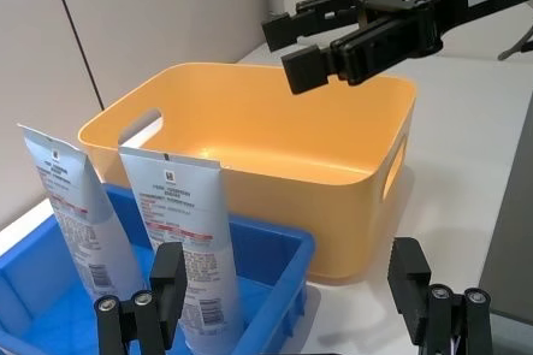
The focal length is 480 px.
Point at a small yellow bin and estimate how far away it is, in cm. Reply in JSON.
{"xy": [311, 160], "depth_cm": 59.2}
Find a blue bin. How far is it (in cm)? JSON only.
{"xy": [27, 308], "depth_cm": 42.9}
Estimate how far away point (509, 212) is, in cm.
99.6
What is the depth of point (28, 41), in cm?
50.5
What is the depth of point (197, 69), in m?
0.577
